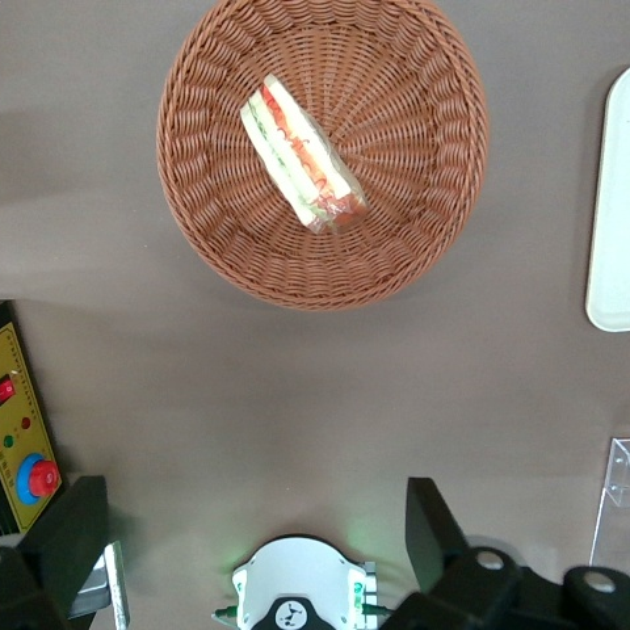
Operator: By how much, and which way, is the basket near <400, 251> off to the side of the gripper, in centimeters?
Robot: Should be 11.4 centimeters right.
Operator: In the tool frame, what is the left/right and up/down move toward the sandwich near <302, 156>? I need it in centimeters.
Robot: Move 1.7 centimeters right and 14.2 centimeters up.
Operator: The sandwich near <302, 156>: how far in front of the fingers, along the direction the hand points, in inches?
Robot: Looks like 10.7 inches.
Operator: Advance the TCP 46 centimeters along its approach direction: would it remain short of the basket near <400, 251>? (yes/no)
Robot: No.
